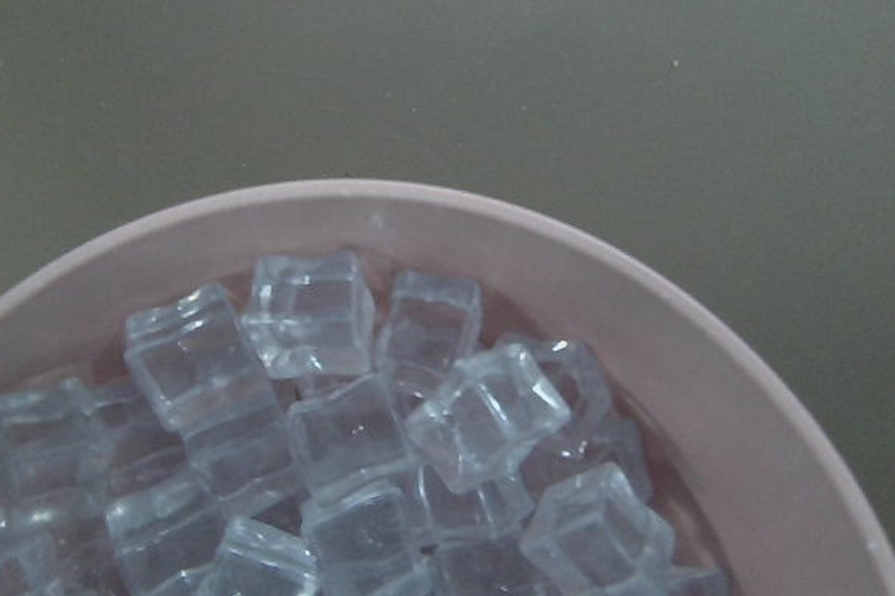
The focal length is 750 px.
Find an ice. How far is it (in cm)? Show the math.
Pixel: (365, 448)
Edges: (295, 457), (393, 419)
Span in the image = √((393 − 295)² + (457 − 419)²) = 105 px
Actual span ≈ 2.3 cm
Distance from the camera = focal length × actual span ÷ span in the image = 750 × 2.3 ÷ 105 = 16.4 cm
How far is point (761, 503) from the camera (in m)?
0.145
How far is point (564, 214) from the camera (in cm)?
24.1
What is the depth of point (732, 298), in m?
0.232
